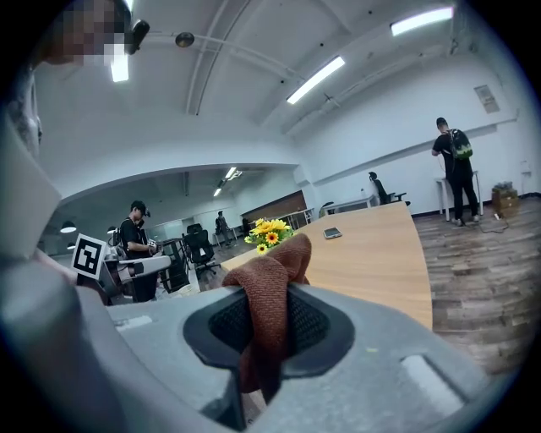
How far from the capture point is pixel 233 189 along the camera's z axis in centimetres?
551.7

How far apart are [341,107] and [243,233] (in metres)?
5.514

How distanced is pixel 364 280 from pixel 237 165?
2.796 meters

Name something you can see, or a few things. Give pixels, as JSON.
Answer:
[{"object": "cloth", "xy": [270, 296]}]

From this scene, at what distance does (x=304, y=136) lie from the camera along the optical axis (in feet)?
10.951

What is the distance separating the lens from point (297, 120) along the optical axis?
2.930 metres

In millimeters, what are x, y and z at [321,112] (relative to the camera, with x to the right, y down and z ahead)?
(1252, -2661, 2598)

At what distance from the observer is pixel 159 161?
158.0cm

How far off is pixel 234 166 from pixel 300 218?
9.183 feet

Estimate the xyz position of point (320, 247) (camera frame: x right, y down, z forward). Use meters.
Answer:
(0.206, 0.128, 0.516)

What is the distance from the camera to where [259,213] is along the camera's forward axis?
5.720 meters

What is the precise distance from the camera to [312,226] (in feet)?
3.416

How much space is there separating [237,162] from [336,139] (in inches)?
97.81

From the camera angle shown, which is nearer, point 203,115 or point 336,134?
point 203,115

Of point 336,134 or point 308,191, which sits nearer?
point 336,134

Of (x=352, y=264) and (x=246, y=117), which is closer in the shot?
(x=352, y=264)

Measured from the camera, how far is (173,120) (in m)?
1.710

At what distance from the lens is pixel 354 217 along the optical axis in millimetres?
845
